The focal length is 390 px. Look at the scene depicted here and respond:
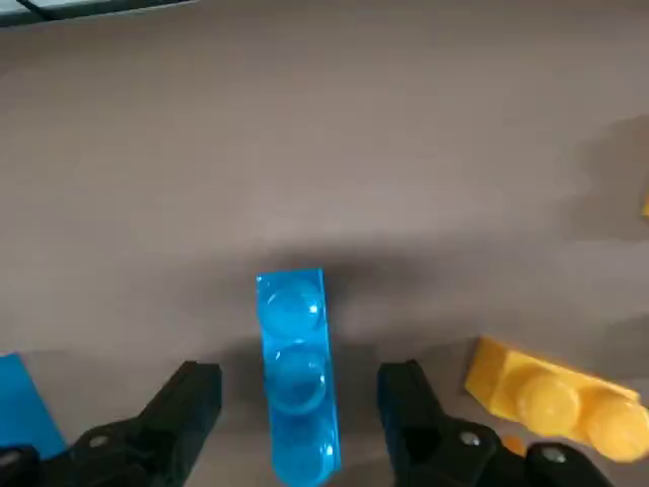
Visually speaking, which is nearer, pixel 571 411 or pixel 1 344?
pixel 571 411

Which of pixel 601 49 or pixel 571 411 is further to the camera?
pixel 601 49

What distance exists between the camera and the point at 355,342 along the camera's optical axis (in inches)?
8.64

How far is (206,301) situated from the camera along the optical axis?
22.2cm

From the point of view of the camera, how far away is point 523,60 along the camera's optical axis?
222mm

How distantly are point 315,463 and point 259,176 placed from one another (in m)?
0.148

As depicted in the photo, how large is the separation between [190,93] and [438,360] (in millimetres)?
208

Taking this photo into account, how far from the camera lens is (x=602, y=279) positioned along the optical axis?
0.217 meters

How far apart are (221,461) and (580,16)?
0.324m

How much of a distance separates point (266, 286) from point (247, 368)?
0.221 ft

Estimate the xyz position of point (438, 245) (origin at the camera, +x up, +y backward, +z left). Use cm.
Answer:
(0.2, -22.0, -6.2)

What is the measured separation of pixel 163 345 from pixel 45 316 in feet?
0.236

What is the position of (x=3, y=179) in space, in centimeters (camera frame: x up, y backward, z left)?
(4.0, -22.8, 19.0)

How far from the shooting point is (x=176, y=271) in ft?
0.733

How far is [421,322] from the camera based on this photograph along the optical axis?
0.219 metres

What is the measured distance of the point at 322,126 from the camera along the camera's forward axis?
0.224 m

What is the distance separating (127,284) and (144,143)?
3.23 inches

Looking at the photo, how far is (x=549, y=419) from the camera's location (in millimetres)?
161

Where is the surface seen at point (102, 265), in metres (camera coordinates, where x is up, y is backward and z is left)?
(-0.010, -0.225, 0.129)

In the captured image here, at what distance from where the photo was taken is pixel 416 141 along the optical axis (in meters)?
0.222

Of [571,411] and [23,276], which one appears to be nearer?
[571,411]
